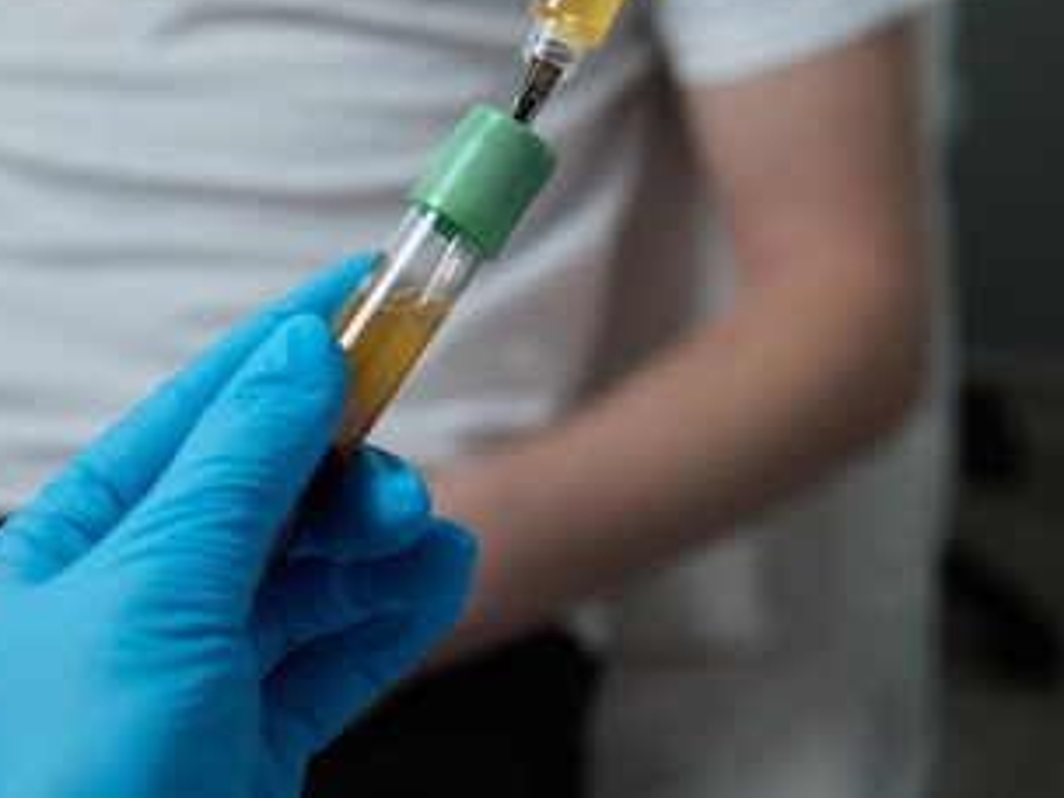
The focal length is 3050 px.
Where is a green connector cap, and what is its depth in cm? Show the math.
Pixel: (484, 180)
Opposite edges: (456, 232), (519, 124)
Size in the image = sqrt((519 - 456)^2 + (232 - 124)^2) = 125 px
Real size ≈ 1.8 cm
Depth = focal length * real size / size in the image = 3050 * 1.8 / 125 = 43.9 cm
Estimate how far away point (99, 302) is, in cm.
62.0
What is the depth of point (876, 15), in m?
0.605
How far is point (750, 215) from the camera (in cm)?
61.0
